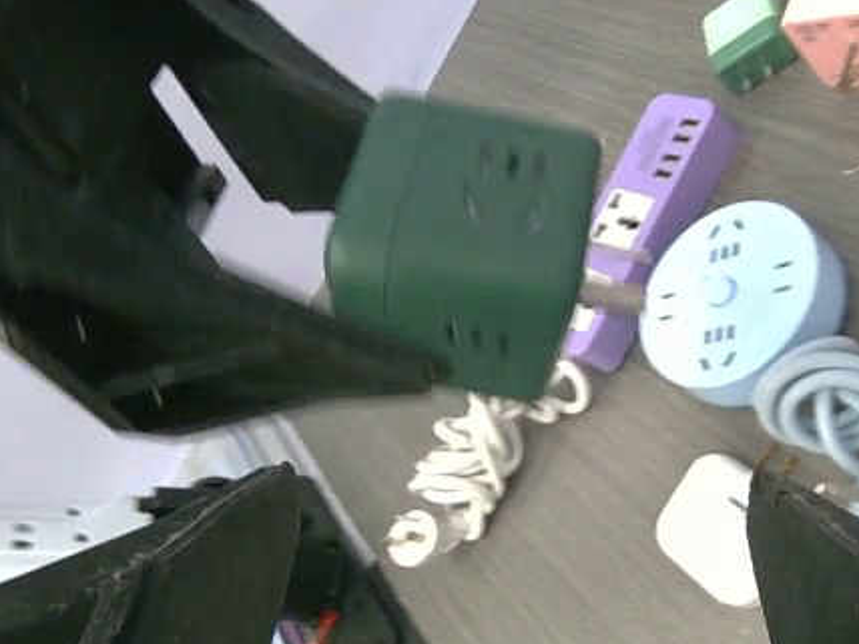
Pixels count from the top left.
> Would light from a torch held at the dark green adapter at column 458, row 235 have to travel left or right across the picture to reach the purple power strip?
right
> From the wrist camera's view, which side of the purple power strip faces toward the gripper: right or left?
left
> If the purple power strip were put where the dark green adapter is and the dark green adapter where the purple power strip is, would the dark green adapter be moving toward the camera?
no
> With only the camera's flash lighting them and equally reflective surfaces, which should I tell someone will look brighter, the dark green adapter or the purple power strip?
the dark green adapter
